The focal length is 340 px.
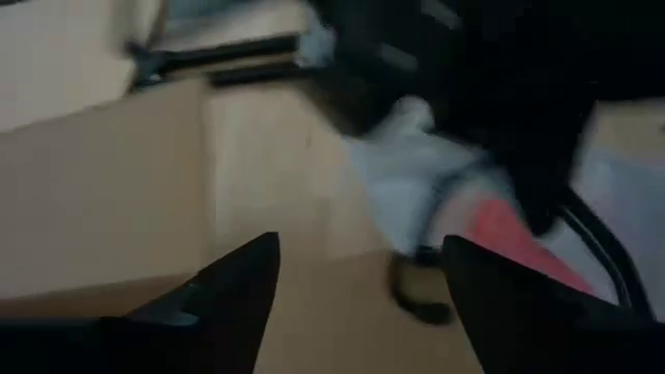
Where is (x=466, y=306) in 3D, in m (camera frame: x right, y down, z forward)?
(0.036, 0.033, 0.093)

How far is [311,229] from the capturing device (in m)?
0.400

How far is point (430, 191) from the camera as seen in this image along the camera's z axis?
1.245ft

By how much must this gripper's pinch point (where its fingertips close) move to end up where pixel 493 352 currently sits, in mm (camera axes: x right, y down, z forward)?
(28, 21, -28)

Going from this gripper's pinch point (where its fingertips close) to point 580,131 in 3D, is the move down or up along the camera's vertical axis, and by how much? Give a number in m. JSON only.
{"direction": "up", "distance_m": 0.045}

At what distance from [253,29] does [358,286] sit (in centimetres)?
48.0

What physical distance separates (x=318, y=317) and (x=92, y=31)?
30.43 inches

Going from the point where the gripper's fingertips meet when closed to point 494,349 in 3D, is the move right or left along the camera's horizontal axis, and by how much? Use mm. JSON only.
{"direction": "right", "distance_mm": 28}

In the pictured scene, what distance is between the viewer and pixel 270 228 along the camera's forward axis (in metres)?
0.414

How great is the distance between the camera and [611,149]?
35.1 cm

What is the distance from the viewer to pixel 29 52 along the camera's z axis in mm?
737

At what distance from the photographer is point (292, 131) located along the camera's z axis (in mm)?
467

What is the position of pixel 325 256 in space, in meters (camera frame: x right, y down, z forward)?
(-0.011, 0.075, 0.383)

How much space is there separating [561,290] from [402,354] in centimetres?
29.0

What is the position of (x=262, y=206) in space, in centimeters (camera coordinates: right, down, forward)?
(-9.3, 2.1, 43.0)

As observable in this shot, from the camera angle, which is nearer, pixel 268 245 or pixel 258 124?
pixel 268 245

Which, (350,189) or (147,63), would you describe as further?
(147,63)

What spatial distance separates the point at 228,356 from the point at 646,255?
391mm

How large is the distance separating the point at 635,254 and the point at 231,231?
1.399ft

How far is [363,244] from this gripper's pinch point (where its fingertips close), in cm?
27.2

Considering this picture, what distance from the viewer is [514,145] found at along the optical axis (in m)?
0.155

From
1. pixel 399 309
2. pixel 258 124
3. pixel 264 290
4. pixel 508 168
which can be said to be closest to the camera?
pixel 264 290

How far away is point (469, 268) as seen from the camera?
0.296 ft

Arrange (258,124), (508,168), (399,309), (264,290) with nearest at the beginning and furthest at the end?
(264,290) → (508,168) → (399,309) → (258,124)

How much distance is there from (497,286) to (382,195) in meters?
0.317

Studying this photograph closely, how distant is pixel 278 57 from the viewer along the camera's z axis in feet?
1.746
